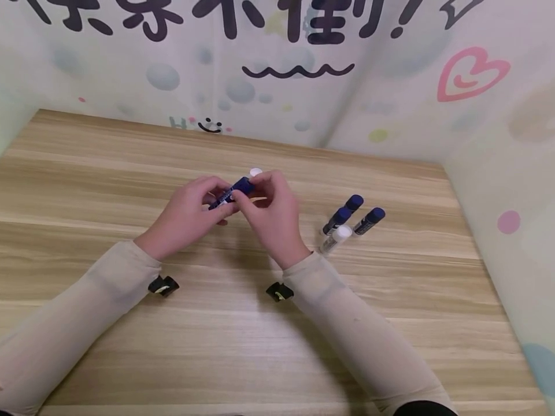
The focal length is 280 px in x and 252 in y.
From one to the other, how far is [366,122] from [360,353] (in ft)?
1.723

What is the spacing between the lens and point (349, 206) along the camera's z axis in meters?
0.519

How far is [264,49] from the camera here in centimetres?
47.1

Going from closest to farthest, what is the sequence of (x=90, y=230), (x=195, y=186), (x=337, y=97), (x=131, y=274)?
1. (x=131, y=274)
2. (x=195, y=186)
3. (x=90, y=230)
4. (x=337, y=97)

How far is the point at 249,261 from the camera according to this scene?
50.3 cm

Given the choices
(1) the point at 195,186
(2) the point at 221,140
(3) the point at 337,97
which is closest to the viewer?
(1) the point at 195,186

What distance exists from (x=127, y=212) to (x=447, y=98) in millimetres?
697

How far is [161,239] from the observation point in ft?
1.172

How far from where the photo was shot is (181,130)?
2.137 feet

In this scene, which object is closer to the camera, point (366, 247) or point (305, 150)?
point (366, 247)

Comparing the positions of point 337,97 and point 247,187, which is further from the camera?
point 337,97

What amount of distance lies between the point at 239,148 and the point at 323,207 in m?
0.253

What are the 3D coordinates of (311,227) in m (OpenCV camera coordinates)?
(0.070, 0.045, 0.573)

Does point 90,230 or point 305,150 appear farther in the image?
point 305,150

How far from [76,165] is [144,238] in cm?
32.1

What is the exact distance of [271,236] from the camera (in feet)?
1.221

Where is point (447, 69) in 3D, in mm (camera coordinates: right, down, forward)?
(327, -294, 532)

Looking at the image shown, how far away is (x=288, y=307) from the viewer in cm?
46.2

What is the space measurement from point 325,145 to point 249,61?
29.5 cm

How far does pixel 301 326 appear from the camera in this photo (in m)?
0.450

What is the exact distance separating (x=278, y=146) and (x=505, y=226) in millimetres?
519

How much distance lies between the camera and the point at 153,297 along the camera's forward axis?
430 millimetres

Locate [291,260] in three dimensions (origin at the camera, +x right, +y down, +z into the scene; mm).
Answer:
(19, 78, 375)
